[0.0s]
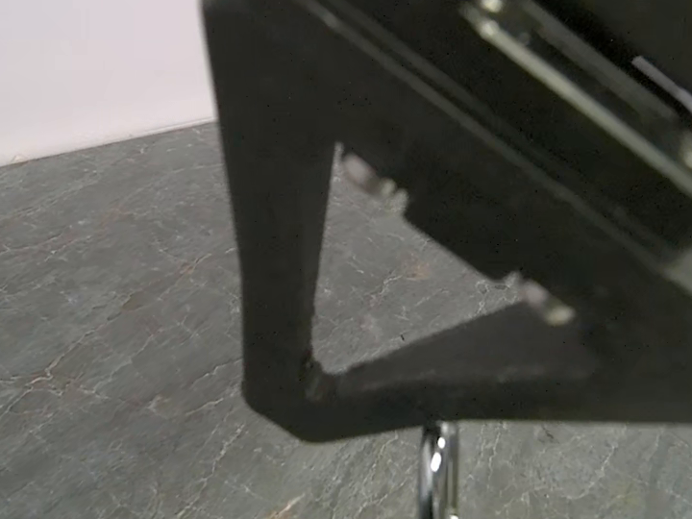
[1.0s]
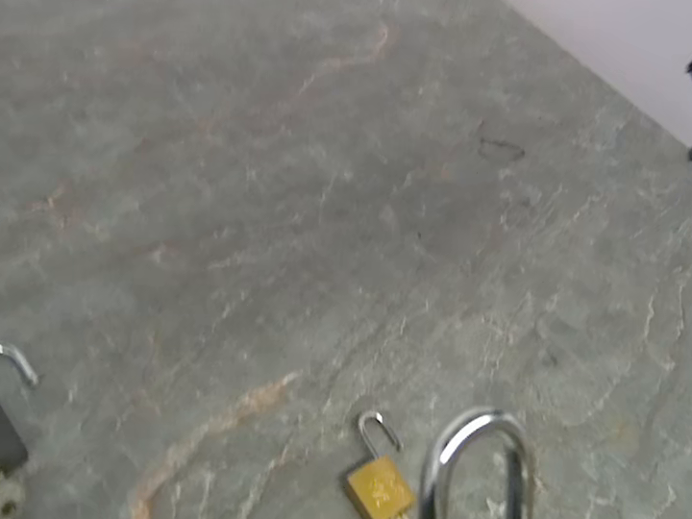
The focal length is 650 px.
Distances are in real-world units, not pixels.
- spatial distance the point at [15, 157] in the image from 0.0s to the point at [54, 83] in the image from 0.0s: 2.9 in
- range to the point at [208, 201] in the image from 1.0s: 15.9 in
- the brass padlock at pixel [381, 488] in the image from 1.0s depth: 11.7 in
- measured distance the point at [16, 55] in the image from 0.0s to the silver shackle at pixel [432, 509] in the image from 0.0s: 23.7 in
